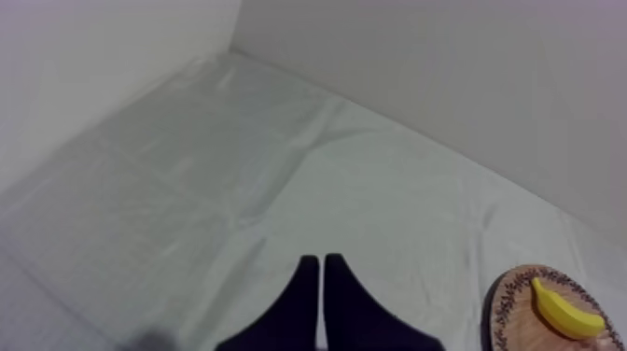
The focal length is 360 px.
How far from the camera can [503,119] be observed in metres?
0.606

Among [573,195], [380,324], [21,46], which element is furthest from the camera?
[573,195]

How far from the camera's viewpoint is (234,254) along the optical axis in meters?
0.347

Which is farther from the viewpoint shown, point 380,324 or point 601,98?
point 601,98

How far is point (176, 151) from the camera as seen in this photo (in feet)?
1.451

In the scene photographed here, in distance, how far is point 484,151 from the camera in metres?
0.643

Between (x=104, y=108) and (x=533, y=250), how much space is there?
0.684 meters

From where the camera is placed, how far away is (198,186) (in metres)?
0.405

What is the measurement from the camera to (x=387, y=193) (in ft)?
1.608

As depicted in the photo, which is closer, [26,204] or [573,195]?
[26,204]

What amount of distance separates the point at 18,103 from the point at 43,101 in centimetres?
3.8

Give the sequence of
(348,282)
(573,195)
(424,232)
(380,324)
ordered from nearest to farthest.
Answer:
(380,324) → (348,282) → (424,232) → (573,195)

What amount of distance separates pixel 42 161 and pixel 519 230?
70.4cm

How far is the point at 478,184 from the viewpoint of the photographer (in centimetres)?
58.9

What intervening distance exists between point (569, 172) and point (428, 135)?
0.317 metres

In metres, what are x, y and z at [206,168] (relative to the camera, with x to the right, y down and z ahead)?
(-0.132, -0.012, 0.433)

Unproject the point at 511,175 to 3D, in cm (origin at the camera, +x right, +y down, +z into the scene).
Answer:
(39.5, -0.7, 64.2)

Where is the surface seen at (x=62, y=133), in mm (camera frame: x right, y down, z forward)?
(-320, -58, 375)

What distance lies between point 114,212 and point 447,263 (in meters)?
0.390

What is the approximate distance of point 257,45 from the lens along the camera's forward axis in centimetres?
68.7

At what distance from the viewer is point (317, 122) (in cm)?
58.2

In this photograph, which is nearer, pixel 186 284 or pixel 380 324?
pixel 380 324

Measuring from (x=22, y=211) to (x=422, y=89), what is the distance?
2.112 ft
